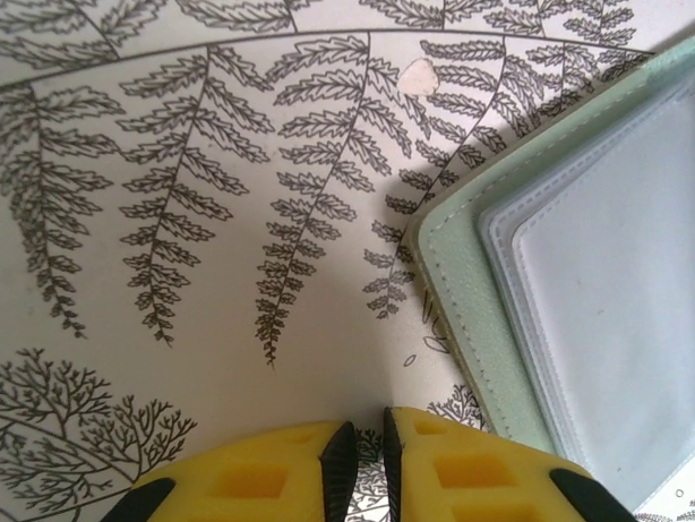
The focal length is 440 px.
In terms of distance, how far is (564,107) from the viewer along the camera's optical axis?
3.31 inches

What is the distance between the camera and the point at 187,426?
0.256 ft

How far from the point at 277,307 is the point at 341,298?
12mm

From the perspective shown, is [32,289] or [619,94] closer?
[32,289]

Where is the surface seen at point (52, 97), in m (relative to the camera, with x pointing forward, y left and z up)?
(0.058, 0.039, 0.022)

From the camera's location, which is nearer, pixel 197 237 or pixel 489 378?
pixel 197 237

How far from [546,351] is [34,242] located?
0.327 ft

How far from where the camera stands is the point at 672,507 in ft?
0.46

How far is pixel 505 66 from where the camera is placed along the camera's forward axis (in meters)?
0.08

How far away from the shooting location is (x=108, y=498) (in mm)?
77

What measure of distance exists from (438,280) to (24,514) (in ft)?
0.27

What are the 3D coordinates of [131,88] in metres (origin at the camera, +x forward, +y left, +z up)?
(0.061, 0.030, 0.024)

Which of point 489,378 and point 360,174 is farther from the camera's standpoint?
point 489,378

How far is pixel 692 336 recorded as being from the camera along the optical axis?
0.12 m

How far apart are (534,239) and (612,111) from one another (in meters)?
0.03

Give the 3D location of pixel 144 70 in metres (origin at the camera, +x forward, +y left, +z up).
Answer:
(0.061, 0.028, 0.026)

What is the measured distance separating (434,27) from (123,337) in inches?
2.79

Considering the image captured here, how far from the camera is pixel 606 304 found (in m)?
0.10

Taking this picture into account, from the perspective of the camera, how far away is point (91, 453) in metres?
0.07

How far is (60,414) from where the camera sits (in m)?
0.07

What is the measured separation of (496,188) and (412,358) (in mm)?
37
